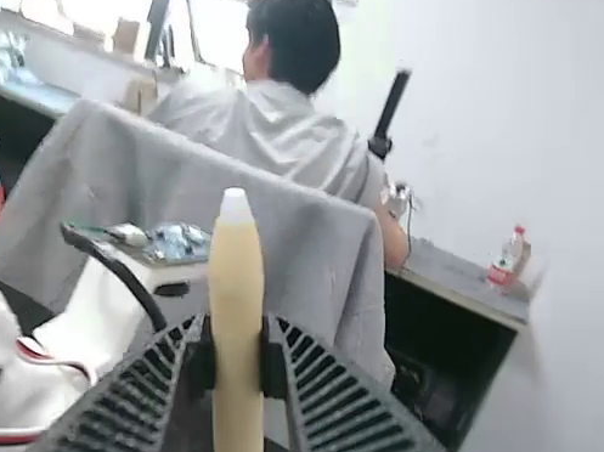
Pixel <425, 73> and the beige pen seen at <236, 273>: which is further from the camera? pixel <425, 73>
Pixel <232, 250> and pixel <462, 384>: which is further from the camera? pixel <462, 384>
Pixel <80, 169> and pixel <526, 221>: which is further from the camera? pixel <526, 221>
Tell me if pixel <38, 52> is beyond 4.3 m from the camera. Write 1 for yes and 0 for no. 0
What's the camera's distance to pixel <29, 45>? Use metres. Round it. 2.2 m
